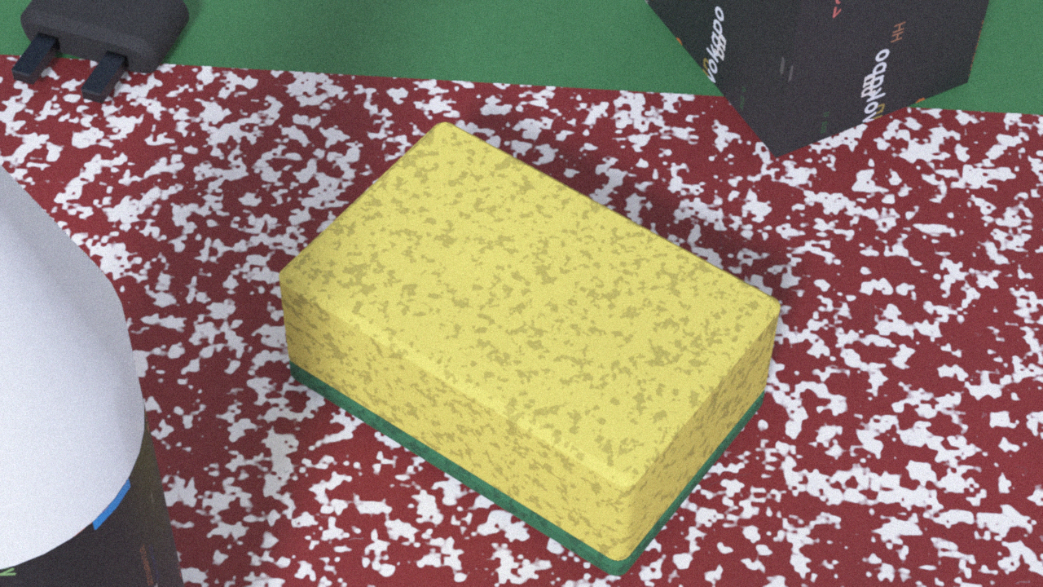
Operator: Range to the plug at (99, 37)?
a: 57.1 cm
b: 39.4 cm
c: 82.7 cm
d: 27.2 cm
Robot: a
Operator: Range to the sponge at (529, 342)?
a: 46.7 cm
b: 31.6 cm
c: 69.0 cm
Robot: a
Operator: Range to the spot at (600, 496)?
a: 45.2 cm
b: 67.1 cm
Robot: a
Operator: Range to the spot at (38, 395)?
a: 32.0 cm
b: 20.8 cm
Robot: a
Operator: Range to the spot at (138, 431)?
a: 15.9 cm
b: 52.9 cm
c: 23.7 cm
d: 35.4 cm
Robot: d
Operator: Range to the spot at (888, 11)?
a: 112.9 cm
b: 53.7 cm
Robot: b
